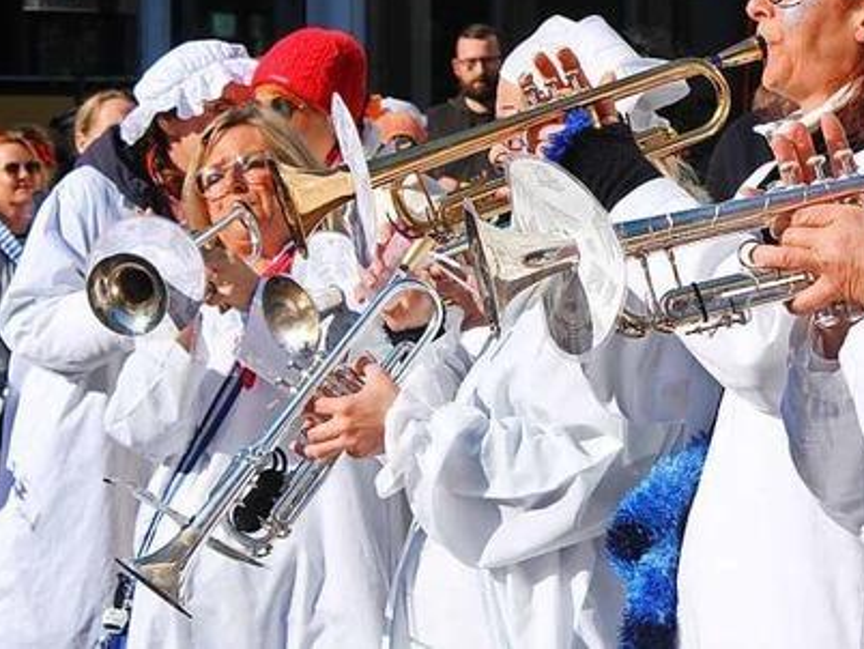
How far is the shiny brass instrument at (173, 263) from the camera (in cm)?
427.3
